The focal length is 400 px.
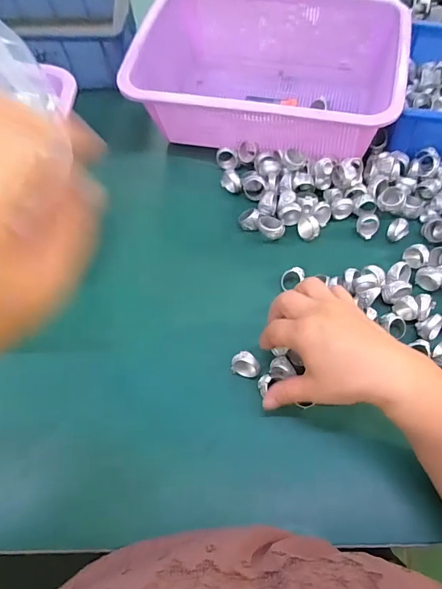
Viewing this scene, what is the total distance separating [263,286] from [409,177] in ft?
0.735

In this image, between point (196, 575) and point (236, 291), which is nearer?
point (196, 575)

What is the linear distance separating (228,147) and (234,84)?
141 mm

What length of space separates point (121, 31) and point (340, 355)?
0.499 metres

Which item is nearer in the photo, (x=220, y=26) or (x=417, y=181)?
(x=417, y=181)

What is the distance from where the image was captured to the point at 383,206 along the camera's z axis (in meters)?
0.448

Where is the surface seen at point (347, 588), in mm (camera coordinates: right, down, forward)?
(68, 160, 187)

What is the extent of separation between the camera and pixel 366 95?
1.774 feet

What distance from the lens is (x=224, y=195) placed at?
49.7cm

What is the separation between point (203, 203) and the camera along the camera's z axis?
491 mm

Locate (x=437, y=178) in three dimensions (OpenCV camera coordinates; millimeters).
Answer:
(248, -127, 454)

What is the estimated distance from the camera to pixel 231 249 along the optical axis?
0.450 meters

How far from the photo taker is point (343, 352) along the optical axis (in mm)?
273

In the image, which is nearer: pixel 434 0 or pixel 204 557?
pixel 204 557

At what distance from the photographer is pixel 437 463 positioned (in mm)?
256

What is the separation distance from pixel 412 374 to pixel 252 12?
566mm

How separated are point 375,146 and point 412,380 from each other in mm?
342

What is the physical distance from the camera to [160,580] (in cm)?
20.1

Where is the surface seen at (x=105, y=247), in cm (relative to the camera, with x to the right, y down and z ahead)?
(-11.0, -4.0, 44.3)

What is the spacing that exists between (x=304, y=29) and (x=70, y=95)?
33.4 cm

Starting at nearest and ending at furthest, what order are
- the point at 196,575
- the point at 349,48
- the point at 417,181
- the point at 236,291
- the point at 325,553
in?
the point at 196,575 → the point at 325,553 → the point at 236,291 → the point at 417,181 → the point at 349,48

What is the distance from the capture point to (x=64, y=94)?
47.8 centimetres

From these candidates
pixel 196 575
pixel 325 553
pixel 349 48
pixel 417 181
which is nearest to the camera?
pixel 196 575
